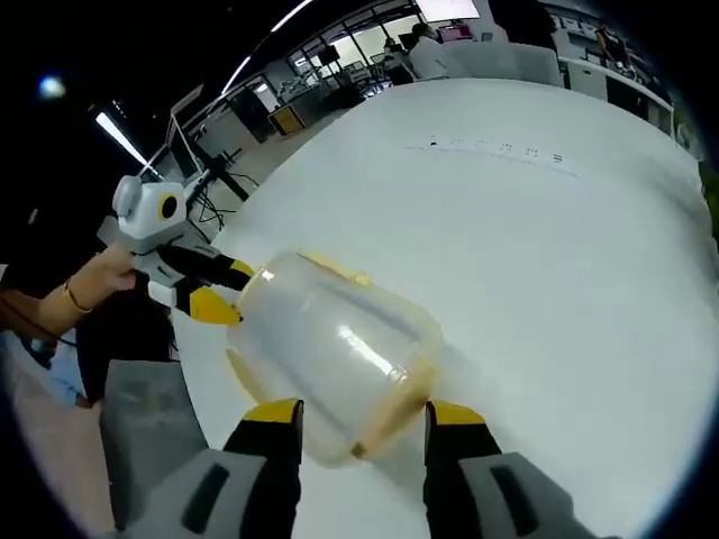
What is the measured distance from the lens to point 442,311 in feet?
0.643

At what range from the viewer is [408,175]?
317mm

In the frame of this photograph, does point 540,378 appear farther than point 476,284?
No

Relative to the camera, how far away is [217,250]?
0.237 m

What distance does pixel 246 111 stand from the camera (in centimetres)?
382.2

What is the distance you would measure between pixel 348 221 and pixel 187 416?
512 mm

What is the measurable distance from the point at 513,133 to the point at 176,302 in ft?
1.718

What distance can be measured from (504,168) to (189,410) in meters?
0.708

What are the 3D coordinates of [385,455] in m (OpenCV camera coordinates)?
(0.019, 0.130, 0.153)

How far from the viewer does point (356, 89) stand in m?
3.347

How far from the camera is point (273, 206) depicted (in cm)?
47.2

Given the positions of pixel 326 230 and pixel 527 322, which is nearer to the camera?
pixel 527 322

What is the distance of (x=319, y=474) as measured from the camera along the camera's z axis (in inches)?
6.37

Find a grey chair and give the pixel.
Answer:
[146,432]

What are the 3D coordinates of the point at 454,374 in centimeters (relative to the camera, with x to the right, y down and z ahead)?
(7.1, 6.5, 16.5)

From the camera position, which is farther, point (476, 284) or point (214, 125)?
point (214, 125)

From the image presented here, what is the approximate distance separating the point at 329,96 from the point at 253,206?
4.811 m

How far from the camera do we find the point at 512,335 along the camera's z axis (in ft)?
0.517
